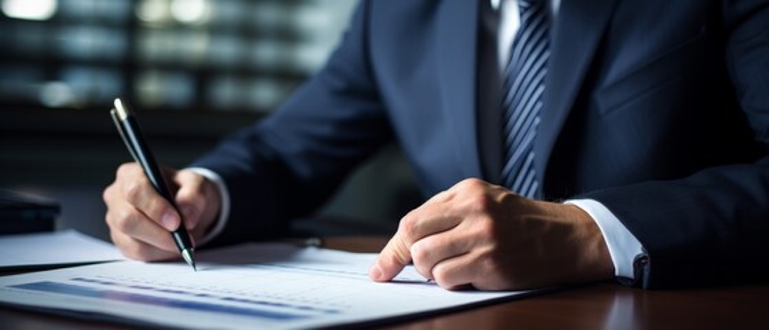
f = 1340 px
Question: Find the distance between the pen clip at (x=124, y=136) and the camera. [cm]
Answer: About 95.6 cm

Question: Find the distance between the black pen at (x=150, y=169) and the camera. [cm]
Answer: About 95.2 cm

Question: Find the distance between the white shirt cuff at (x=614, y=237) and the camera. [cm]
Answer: About 85.4 cm

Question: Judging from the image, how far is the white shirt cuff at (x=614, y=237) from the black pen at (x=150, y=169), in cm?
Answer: About 33.1 cm

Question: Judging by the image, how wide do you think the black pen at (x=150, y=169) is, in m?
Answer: About 0.010 m

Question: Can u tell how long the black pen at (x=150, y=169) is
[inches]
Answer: About 5.3 in

